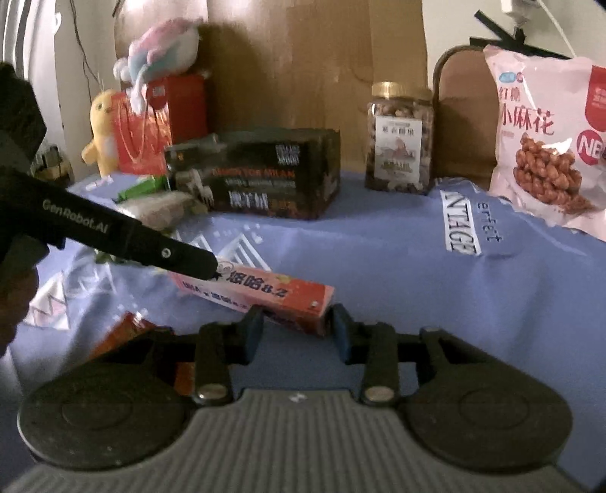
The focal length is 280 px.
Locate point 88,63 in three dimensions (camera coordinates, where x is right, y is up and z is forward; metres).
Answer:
(-0.620, 0.538, 0.540)

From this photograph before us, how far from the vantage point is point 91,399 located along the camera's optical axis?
4.4cm

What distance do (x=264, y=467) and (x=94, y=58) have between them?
987mm

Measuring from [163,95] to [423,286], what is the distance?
48.4 centimetres

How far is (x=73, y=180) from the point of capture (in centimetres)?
63.5

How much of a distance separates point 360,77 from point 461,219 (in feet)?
0.922

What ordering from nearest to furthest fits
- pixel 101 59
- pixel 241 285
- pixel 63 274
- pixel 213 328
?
1. pixel 213 328
2. pixel 241 285
3. pixel 63 274
4. pixel 101 59

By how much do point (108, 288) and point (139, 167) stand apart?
39.3cm

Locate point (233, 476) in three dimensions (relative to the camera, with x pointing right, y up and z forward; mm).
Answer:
(-10, -38, 34)

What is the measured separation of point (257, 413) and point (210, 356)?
26 millimetres

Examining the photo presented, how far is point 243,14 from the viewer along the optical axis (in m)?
0.392

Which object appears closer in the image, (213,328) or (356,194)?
(213,328)

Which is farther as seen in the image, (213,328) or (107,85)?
(107,85)

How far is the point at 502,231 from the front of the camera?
0.232 m

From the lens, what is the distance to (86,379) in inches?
1.96

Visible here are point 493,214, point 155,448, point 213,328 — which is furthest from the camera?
point 493,214

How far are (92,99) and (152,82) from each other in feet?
1.440

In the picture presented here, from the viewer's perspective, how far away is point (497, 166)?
1.091 feet

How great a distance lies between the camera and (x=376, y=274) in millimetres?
199

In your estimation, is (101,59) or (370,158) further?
(101,59)

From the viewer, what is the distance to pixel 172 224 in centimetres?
29.0

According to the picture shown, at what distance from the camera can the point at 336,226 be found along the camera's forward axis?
276 mm

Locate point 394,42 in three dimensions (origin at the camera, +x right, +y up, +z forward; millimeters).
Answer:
(155, 311, 338)
